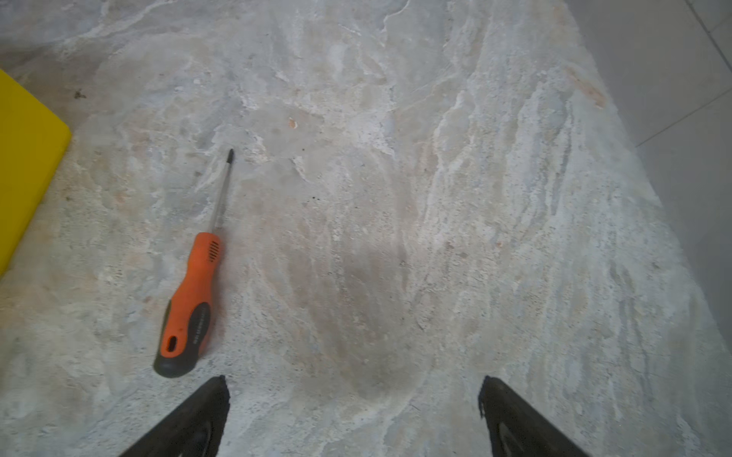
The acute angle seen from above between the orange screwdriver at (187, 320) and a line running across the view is 88 degrees.
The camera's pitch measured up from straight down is 22 degrees.
